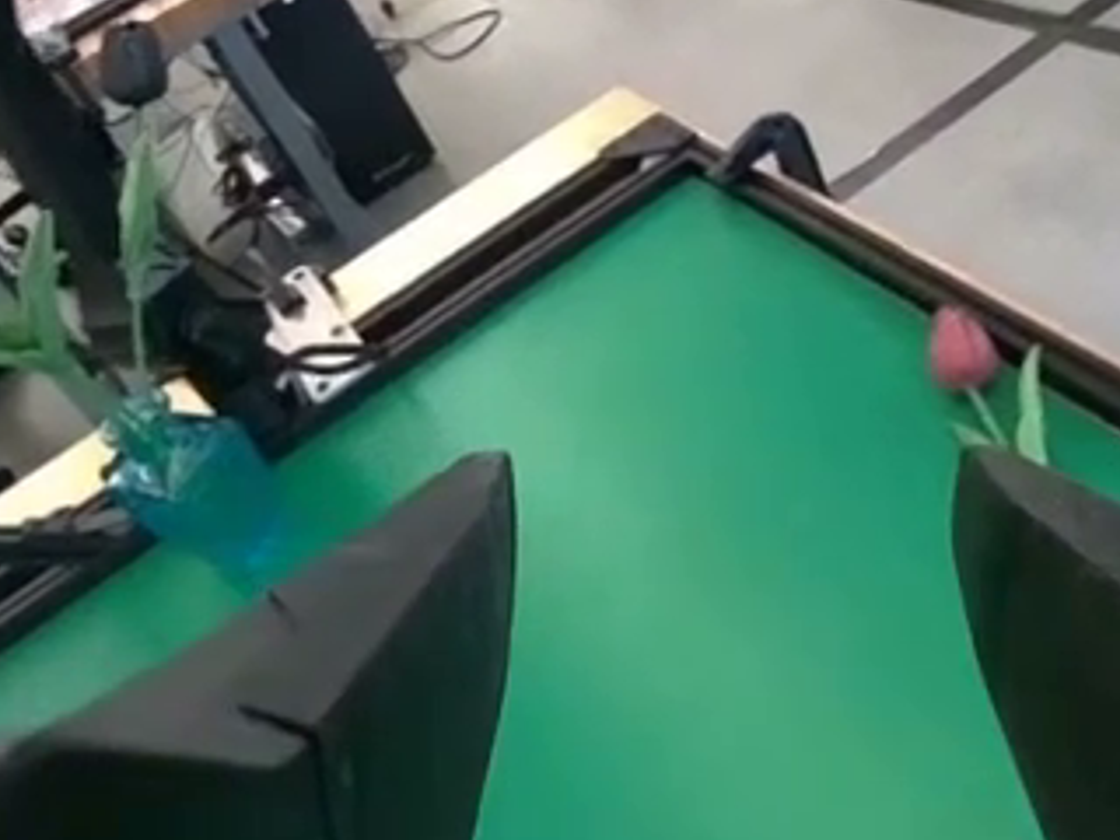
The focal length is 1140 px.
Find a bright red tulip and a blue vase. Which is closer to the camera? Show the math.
Bright red tulip: pixel (960, 351), depth ≈ 59.2 cm
Blue vase: pixel (190, 477), depth ≈ 67.2 cm
Comparison: 59.2 < 67.2
Closer: bright red tulip
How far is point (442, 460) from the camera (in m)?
0.732
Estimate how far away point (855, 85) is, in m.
2.416
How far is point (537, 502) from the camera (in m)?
0.673
